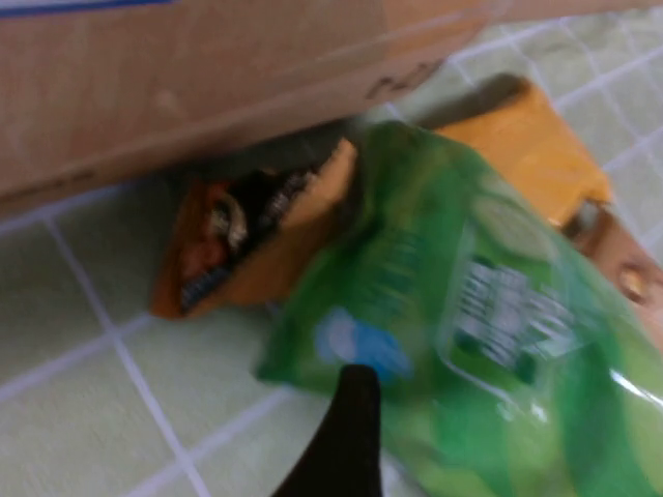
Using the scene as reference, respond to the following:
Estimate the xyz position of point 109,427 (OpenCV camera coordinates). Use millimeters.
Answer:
(-64, 50, 184)

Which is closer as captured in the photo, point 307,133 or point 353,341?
point 353,341

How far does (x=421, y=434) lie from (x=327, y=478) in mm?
62

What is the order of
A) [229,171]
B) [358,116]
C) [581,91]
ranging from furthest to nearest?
[581,91] > [358,116] > [229,171]

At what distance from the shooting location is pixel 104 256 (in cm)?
20.2

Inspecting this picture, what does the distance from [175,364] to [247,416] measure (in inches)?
1.13

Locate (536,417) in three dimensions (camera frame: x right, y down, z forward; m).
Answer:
(0.043, 0.034, 0.131)

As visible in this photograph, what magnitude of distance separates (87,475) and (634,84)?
15.17 inches

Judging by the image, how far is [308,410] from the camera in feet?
0.71

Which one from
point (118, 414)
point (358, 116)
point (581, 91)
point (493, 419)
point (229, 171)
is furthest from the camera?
point (581, 91)

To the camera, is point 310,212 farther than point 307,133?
No

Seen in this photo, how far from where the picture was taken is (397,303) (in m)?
0.14

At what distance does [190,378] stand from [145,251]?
4.5cm

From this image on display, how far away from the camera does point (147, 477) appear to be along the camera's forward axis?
184 mm

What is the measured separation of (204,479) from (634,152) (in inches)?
12.40

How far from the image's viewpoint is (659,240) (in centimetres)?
35.3

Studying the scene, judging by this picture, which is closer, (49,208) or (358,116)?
(49,208)

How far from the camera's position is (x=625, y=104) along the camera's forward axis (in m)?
0.39

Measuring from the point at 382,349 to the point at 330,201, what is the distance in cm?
6.3

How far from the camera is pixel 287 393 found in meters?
0.21

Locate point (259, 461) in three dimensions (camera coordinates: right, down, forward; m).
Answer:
(-0.022, 0.065, 0.201)

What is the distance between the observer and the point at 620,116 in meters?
0.38

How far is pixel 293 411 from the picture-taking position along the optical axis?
213mm
